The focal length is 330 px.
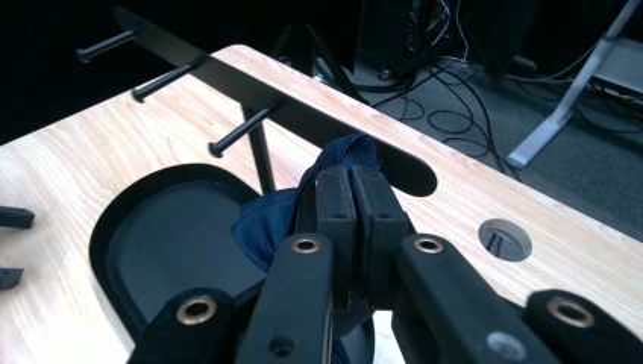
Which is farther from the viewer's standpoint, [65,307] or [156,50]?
[65,307]

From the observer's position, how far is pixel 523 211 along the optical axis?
1.135 feet

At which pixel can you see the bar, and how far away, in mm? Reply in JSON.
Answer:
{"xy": [250, 84], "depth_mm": 175}

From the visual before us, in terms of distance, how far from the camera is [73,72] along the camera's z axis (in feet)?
1.903

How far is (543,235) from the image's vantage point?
32.5 centimetres

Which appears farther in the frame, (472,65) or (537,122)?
(472,65)

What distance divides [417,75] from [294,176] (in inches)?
59.83

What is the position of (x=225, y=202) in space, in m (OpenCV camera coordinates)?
(-0.104, 0.021, 0.361)

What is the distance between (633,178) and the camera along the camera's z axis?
4.004 feet

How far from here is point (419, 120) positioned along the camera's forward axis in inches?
57.60

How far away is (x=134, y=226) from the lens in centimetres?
34.3

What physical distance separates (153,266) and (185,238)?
38 millimetres

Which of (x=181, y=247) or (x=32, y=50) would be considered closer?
(x=181, y=247)

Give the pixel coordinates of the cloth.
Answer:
[270,217]

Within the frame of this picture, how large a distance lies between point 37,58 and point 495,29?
5.099 feet

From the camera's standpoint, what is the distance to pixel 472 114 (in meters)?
1.482

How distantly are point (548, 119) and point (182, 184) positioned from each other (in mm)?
1523

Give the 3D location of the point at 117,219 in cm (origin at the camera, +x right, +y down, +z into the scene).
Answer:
(-21.0, 3.7, 33.9)

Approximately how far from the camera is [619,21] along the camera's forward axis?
3.570ft
